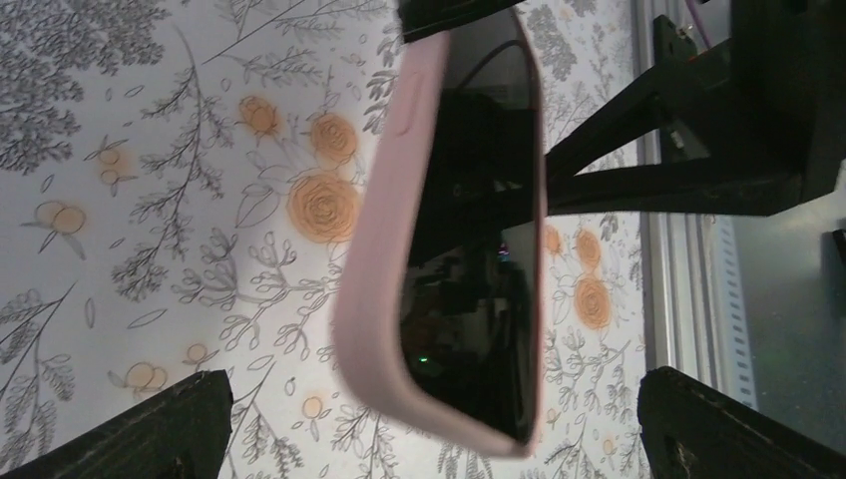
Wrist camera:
finger alignment to the raised side button @ (404, 100): 1 cm left; 6 cm up
camera depth of the raised side button @ (404, 100): 9 cm
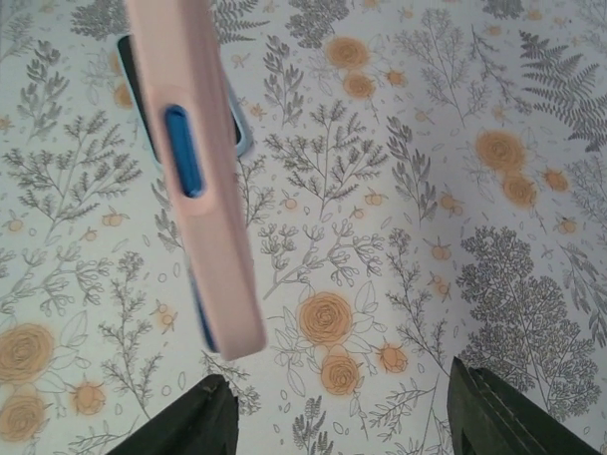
finger alignment to the case @ (208, 250): 3 cm left; 3 cm up
camera depth of the case @ (208, 250): 9 cm
